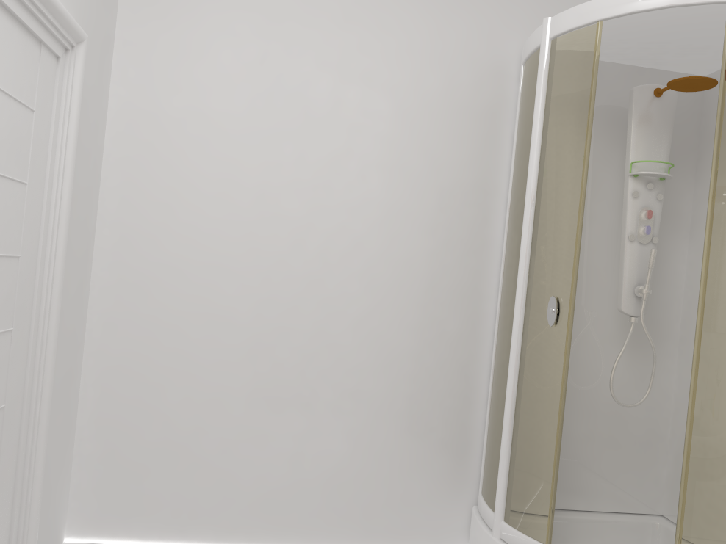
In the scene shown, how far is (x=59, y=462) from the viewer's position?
2432 millimetres

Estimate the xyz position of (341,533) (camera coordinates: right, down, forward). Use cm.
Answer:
(-9, 111, 276)

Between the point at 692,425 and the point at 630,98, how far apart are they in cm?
139

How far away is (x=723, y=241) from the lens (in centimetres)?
203

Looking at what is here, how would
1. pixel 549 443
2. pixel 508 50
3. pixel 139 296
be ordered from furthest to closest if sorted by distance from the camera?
pixel 508 50 > pixel 139 296 > pixel 549 443

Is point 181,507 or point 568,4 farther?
point 568,4

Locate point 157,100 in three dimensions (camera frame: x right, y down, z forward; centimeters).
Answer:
(-83, -69, 264)

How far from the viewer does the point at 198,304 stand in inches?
105

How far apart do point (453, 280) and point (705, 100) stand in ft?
4.58

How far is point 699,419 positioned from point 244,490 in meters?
1.74

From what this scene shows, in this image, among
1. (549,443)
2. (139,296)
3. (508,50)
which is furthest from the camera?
(508,50)

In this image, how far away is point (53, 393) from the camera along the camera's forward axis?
7.50ft

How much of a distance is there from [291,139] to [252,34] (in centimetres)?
46

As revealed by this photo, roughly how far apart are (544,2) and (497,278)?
1227 millimetres

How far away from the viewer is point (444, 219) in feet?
9.21

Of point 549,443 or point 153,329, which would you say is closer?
point 549,443

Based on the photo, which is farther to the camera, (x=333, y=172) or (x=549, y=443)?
(x=333, y=172)

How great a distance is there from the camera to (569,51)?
7.78 ft

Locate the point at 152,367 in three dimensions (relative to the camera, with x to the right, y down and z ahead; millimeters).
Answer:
(-858, 389, 2649)

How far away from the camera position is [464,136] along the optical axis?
282 cm

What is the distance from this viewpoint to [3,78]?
5.40ft

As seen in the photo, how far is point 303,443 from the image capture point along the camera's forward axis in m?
2.73

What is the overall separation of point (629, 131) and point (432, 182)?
0.84 metres
